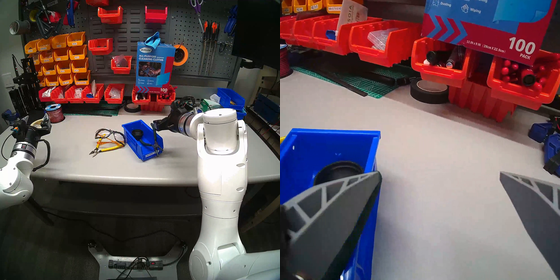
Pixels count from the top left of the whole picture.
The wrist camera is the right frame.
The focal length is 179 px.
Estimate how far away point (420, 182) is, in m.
0.245
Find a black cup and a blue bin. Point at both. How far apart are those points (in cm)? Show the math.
Black cup: at (339, 169), depth ≈ 20.6 cm
Blue bin: at (329, 141), depth ≈ 20.0 cm
Gap across the image ≈ 3.6 cm
Depth gap = 20.6 - 20.0 = 0.6 cm
Straight-line distance = sqrt(gap across the image^2 + depth gap^2) = sqrt(3.6^2 + 0.6^2) = 3.6 cm
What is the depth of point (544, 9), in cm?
20.2
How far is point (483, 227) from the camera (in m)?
0.202
